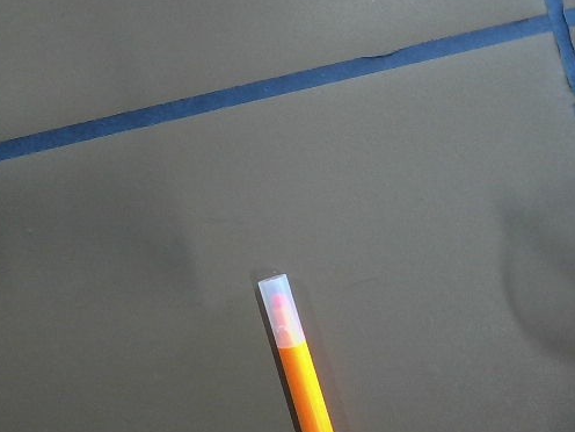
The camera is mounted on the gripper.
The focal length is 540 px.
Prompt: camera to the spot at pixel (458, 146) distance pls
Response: 299 mm.

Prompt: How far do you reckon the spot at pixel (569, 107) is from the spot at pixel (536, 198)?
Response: 54 mm.

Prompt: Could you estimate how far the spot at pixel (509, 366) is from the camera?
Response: 299 mm.

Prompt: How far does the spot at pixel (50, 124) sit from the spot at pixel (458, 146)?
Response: 222 mm.

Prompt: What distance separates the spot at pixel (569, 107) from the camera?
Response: 303 mm.

